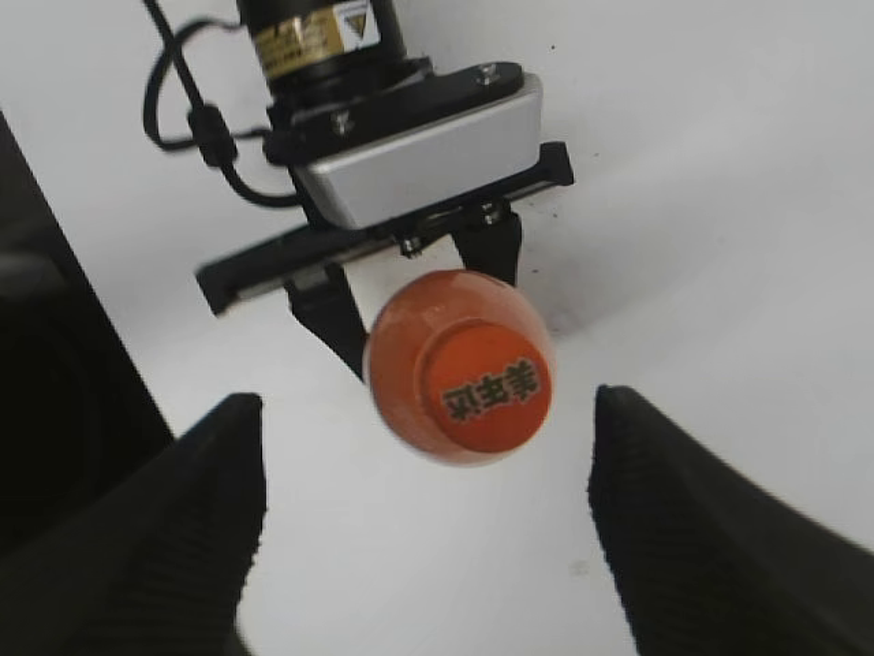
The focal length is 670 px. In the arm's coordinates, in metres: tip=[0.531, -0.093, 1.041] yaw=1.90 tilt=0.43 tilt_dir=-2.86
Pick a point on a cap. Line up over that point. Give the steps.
Cap: pixel (485, 383)
Spot straight below the gripper: (428, 418)
Error right in the image ≈ 0.012 m
Error up in the image ≈ 0.007 m
Image right, in the arm's axes = (cos(yaw), sin(yaw)) = (cos(1.90), sin(1.90)) = (-0.323, 0.946)
Image up, in the arm's axes = (-sin(yaw), cos(yaw)) = (-0.946, -0.323)
Move = error right × image right + error up × image up = 0.012 × (-0.323, 0.946) + 0.007 × (-0.946, -0.323) = (-0.010, 0.009) m
Target = tip + move = (0.531, -0.093) + (-0.010, 0.009) = (0.521, -0.084) m
Length of the move = √((-0.010)² + 0.009²) = 0.013 m
Lined up already (within 0.02 m)? 0.013 < 0.02, so yes
